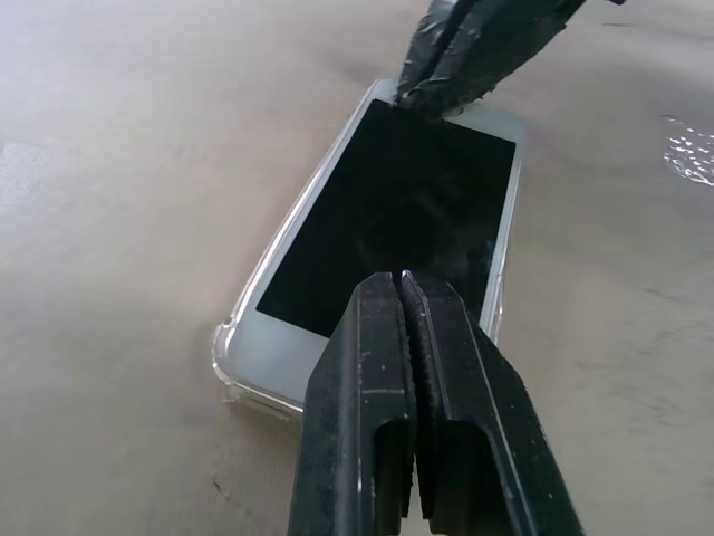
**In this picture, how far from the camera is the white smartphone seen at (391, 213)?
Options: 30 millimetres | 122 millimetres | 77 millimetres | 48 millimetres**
122 millimetres

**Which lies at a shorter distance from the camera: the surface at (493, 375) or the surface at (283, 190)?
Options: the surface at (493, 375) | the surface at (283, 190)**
the surface at (493, 375)

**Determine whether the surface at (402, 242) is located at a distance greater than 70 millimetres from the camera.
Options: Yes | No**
Yes

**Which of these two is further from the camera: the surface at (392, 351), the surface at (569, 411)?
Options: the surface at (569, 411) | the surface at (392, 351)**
the surface at (569, 411)

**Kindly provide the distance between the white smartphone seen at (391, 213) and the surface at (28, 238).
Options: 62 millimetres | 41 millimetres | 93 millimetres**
93 millimetres

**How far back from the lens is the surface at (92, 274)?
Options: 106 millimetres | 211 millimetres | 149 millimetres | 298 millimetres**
106 millimetres

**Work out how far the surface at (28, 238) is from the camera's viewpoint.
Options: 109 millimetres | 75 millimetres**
109 millimetres

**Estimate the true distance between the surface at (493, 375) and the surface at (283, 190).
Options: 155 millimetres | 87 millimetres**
87 millimetres

